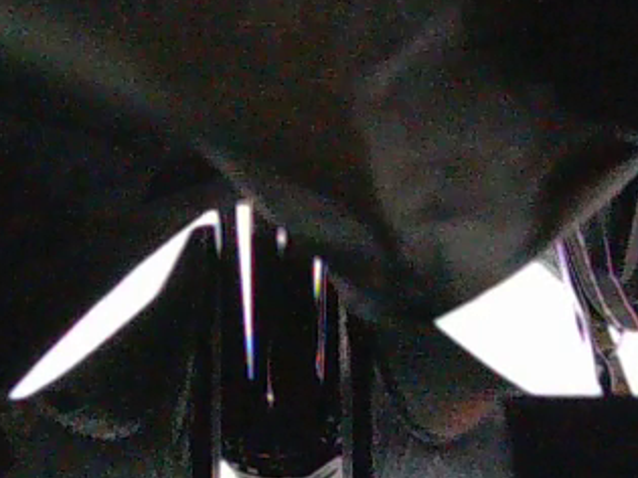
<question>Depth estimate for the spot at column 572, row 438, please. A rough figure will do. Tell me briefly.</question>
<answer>4 cm.</answer>
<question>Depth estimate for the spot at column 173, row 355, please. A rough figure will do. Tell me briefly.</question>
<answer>9 cm.</answer>
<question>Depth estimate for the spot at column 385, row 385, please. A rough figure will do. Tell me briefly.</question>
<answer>9 cm.</answer>
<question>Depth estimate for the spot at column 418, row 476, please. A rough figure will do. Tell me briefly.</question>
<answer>3 cm.</answer>
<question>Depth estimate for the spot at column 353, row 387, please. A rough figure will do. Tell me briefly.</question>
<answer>8 cm.</answer>
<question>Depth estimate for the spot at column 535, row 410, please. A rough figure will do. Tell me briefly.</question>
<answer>4 cm.</answer>
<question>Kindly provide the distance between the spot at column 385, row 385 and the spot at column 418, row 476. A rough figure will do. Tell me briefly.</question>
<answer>Looks like 5 cm.</answer>
